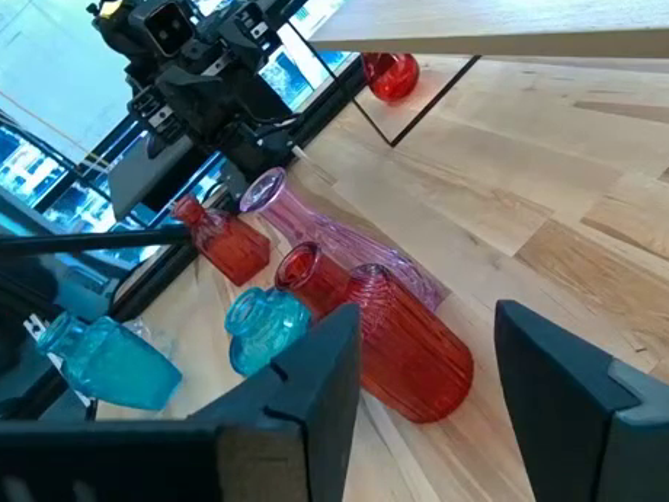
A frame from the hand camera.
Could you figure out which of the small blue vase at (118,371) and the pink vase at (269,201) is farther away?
the small blue vase

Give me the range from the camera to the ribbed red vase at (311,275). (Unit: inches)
roughly 9.4 inches

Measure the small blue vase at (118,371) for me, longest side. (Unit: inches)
roughly 5.3 inches

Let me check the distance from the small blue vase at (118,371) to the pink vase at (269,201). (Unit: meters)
roughly 0.311 meters

